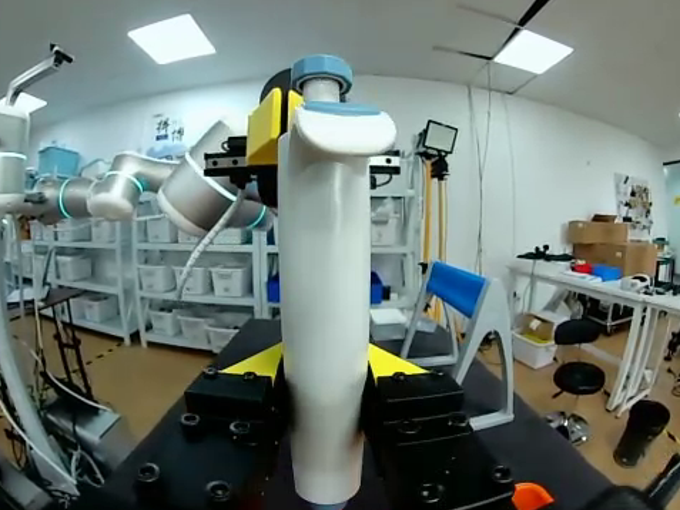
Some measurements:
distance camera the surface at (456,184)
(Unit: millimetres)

Approximately 2713 millimetres.

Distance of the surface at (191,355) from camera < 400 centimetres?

yes

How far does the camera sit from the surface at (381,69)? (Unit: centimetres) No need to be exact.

Roughly 247 centimetres from the viewpoint.

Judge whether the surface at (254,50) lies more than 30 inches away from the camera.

yes

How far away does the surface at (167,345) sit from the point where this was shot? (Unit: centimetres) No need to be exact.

Roughly 237 centimetres.

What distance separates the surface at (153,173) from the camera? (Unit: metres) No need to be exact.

The depth is 0.67 metres.

